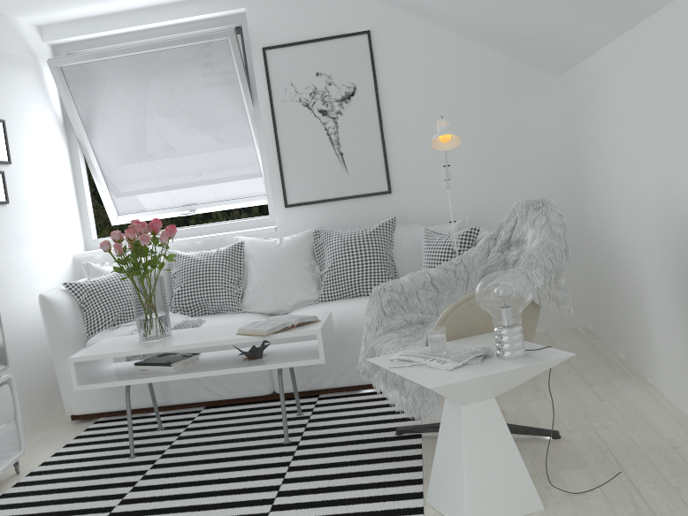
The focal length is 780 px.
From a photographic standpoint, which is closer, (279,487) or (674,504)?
(674,504)

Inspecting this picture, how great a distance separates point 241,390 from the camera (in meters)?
4.32

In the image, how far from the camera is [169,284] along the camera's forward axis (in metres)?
4.98

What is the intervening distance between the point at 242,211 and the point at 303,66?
15.6 feet

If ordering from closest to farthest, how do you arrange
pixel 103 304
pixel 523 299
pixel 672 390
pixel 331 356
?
pixel 523 299
pixel 672 390
pixel 331 356
pixel 103 304

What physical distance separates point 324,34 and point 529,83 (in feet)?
4.48

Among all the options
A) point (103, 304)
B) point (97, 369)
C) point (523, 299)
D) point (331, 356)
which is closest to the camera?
point (523, 299)

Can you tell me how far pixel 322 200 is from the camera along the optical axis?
5234 millimetres

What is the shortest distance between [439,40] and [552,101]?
82 centimetres

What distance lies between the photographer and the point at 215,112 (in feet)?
17.8

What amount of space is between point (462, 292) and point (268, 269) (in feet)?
5.22

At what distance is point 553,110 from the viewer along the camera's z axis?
5053 millimetres

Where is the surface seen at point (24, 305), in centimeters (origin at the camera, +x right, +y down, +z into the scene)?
(-191, 28, 463)

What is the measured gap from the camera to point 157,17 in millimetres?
5215

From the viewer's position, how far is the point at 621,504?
2.56 metres

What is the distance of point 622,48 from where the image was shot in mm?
3518

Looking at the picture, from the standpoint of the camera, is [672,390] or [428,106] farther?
[428,106]

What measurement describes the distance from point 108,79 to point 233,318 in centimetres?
197

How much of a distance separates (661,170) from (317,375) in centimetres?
204

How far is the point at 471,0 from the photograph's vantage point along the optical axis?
4016mm

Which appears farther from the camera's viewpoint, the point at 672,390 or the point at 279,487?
the point at 672,390

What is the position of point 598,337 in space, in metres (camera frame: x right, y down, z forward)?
(1.55, 0.49, 4.83)

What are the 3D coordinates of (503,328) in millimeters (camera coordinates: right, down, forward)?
(506, 223, 2508)
